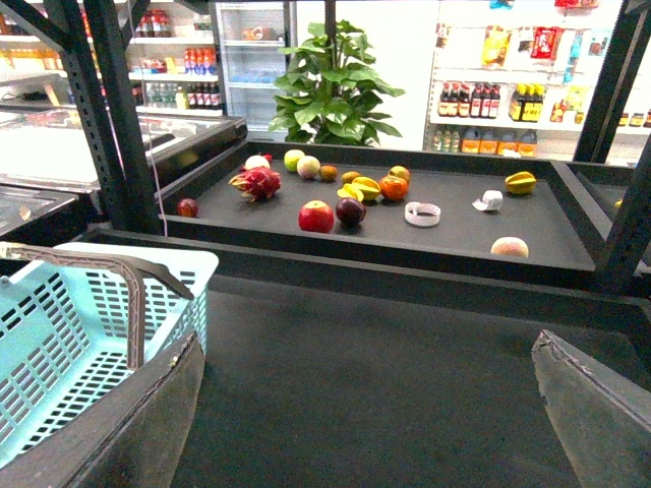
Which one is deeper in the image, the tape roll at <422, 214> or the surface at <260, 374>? the tape roll at <422, 214>
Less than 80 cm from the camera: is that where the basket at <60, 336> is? yes
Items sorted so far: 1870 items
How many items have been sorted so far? So far, 1870 items have been sorted.
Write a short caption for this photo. Fruit display in a small shop
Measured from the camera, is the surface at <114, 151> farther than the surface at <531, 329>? yes
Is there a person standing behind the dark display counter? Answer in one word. No
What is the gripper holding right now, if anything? Nothing
